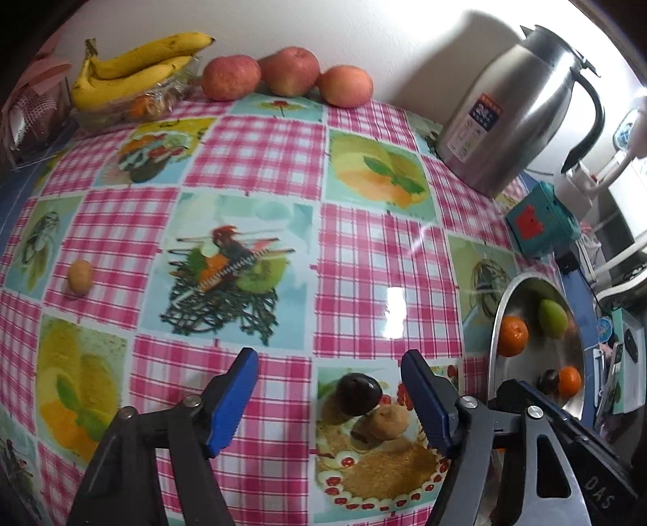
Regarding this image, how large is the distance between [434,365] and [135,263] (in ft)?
0.781

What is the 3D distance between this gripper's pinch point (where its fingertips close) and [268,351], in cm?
4.1

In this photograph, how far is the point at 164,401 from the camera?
11.9 cm

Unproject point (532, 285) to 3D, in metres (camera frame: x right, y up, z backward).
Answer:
(0.219, 0.000, -0.200)

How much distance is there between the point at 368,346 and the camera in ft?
0.536

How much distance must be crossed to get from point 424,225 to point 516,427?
0.193 m

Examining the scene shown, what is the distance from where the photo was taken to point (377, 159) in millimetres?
238

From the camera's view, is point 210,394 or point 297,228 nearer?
point 210,394

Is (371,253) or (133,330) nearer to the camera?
(133,330)

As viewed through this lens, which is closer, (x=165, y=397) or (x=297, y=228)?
(x=165, y=397)

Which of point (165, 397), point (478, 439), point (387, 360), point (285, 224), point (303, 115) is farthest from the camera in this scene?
point (303, 115)

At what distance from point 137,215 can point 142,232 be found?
2.0 cm

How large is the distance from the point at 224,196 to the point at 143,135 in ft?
0.539

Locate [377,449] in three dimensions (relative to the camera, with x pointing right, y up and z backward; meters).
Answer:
(0.033, -0.110, -0.137)

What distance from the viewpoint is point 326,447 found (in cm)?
13.2

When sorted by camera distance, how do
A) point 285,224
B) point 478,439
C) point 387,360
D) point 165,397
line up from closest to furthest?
point 478,439, point 165,397, point 387,360, point 285,224

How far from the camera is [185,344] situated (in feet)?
0.447

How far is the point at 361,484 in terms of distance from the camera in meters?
0.125

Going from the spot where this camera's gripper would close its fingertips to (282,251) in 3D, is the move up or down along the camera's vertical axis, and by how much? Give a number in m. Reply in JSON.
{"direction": "up", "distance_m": 0.059}

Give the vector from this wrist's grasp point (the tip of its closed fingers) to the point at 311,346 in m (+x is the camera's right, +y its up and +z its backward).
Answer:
(-0.010, -0.004, -0.024)

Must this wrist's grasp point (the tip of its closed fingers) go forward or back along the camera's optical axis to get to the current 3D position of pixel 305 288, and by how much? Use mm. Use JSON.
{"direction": "forward", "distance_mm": 38}

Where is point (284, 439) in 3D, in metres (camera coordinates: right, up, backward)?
(-0.026, -0.094, -0.129)

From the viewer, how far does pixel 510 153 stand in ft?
0.692

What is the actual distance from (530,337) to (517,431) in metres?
0.217

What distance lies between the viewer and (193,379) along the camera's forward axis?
0.130m

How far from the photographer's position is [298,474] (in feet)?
0.397

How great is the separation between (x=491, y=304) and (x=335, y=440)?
0.615 feet
